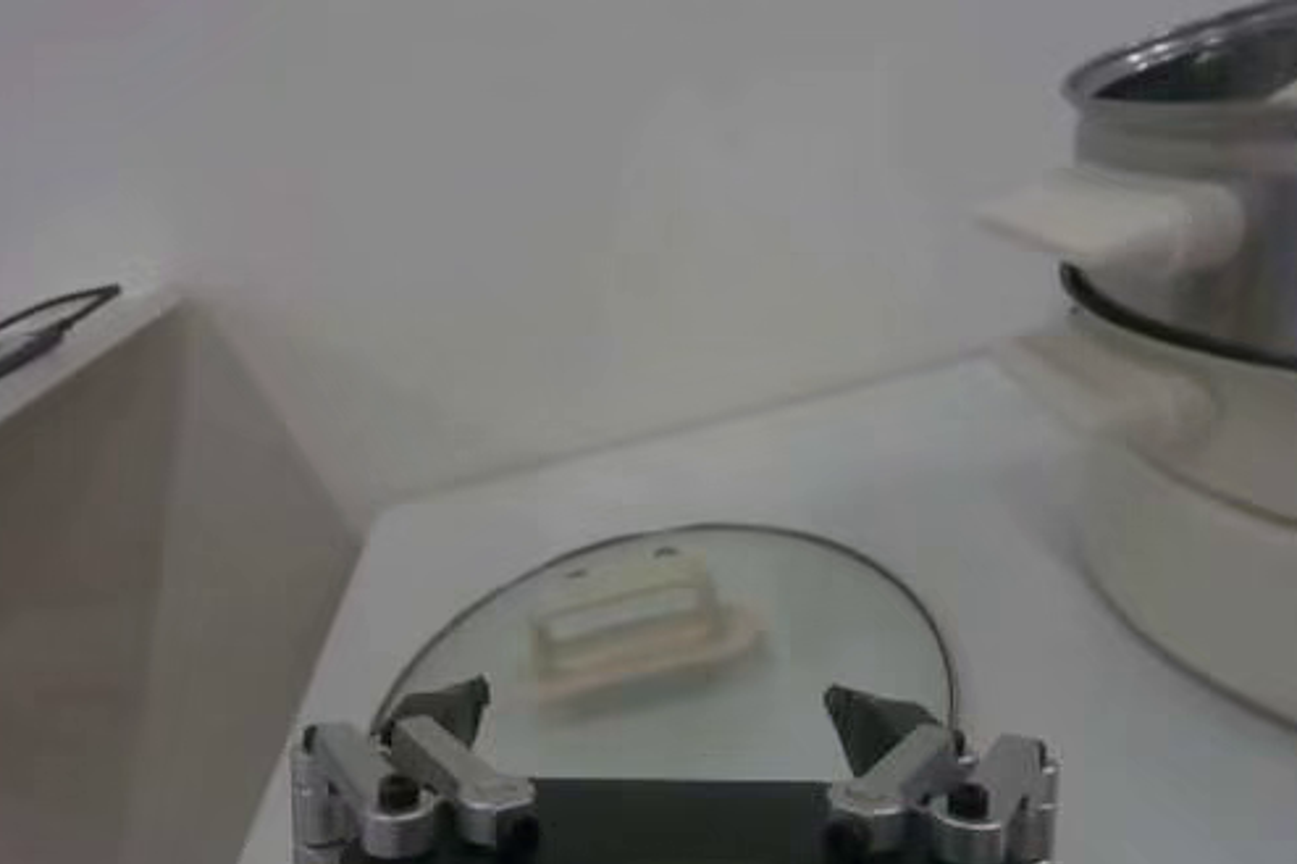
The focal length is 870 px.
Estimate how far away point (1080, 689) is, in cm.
35.3
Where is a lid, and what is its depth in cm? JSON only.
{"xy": [660, 652], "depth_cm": 38.0}
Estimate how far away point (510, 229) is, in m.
0.580
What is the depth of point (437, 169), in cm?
55.9
